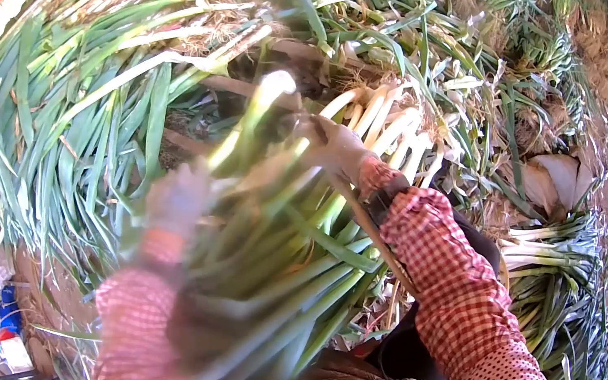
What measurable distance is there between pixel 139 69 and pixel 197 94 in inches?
15.33

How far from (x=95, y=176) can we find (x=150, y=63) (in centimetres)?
28.2

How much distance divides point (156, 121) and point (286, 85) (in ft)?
0.968

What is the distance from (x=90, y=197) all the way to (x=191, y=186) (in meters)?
0.318

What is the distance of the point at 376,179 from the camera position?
0.314 m

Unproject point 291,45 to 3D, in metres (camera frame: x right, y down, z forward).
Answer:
(-0.028, -0.400, 0.623)

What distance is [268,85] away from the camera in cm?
49.4

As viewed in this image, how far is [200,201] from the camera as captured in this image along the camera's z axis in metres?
0.345

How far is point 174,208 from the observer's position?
0.321 meters

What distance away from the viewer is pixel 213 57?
549 millimetres

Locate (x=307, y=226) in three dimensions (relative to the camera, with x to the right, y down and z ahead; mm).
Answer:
(6, 59, 416)

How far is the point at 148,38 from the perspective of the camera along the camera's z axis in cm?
41.9

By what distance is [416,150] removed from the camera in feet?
1.705

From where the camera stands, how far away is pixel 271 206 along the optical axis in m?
0.452

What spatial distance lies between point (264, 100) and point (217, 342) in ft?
1.490

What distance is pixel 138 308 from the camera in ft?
0.742

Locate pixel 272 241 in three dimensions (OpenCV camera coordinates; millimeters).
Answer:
(-53, 87, 418)
